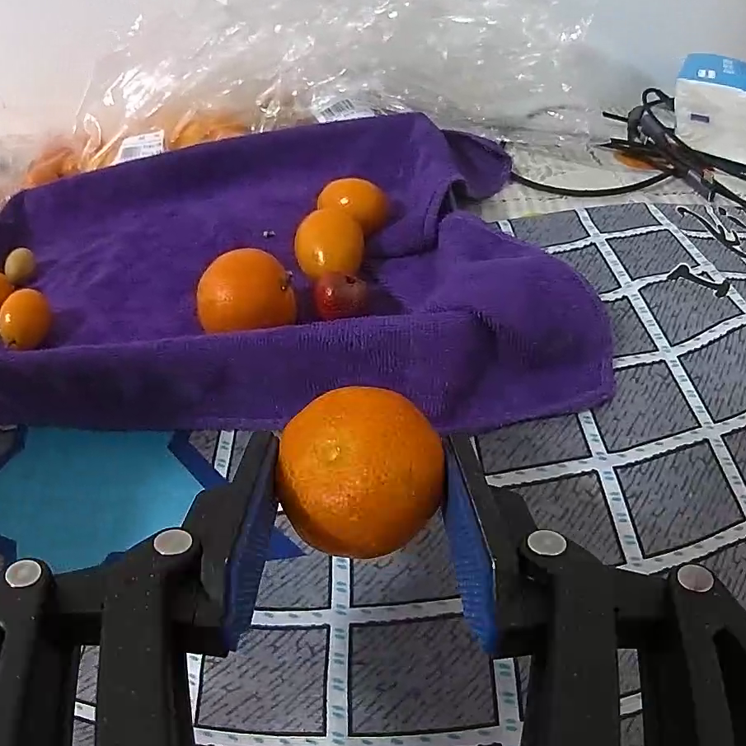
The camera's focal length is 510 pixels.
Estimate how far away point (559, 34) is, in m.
0.330
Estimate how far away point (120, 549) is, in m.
0.147
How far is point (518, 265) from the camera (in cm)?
16.7
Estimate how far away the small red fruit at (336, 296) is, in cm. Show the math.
Physical span ≈ 2.2 cm
Edges: (312, 296), (368, 296)
Span in the image = 368 - 312 = 56 px
Distance = focal length * physical span / span in the image = 510 * 2.2 / 56 = 20.0 cm
